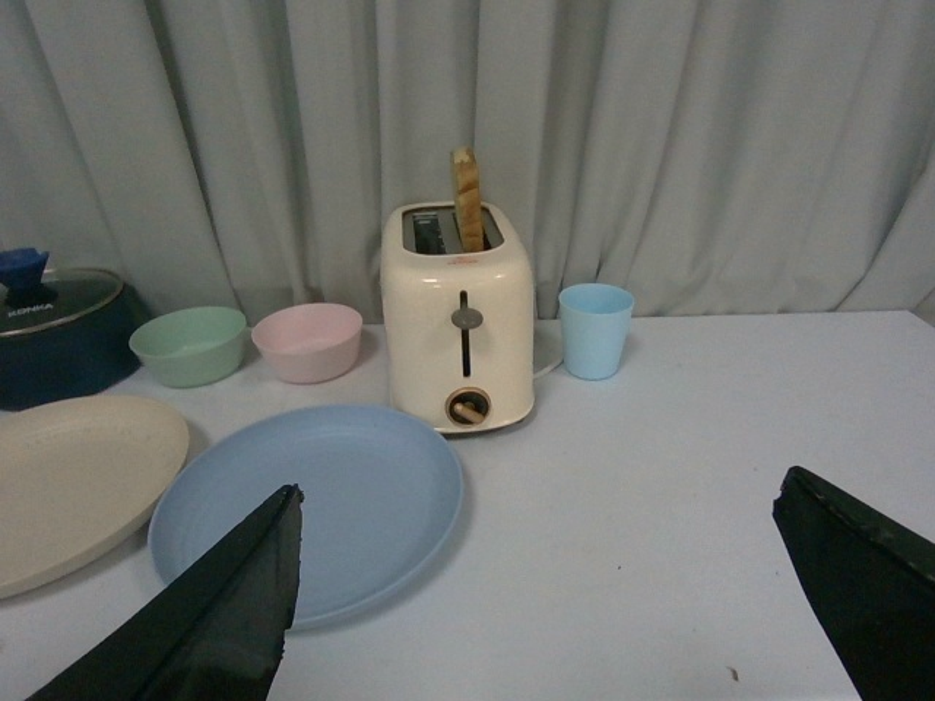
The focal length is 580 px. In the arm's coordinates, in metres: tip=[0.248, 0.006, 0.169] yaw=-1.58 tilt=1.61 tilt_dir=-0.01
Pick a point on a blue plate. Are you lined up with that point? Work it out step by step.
Blue plate: at (382, 481)
Spot straight below the gripper: below the image
Gap right in the image ≈ -0.086 m
Gap up in the image ≈ 0.296 m
Image right, in the arm's axes = (cos(yaw), sin(yaw)) = (cos(-1.58), sin(-1.58)) = (-0.009, -1.000)
Image up, in the arm's axes = (-sin(yaw), cos(yaw)) = (1.000, -0.009)
Move = gap right × image right + gap up × image up = -0.086 × (-0.009, -1.000) + 0.296 × (1.000, -0.009) = (0.297, 0.083) m
New position = tip + move = (0.248, 0.006) + (0.297, 0.083) = (0.545, 0.089) m
Length of the move = √(0.297² + 0.083²) = 0.308 m
Lined up (within 0.02 m)? 0.308 ≥ 0.02, so no
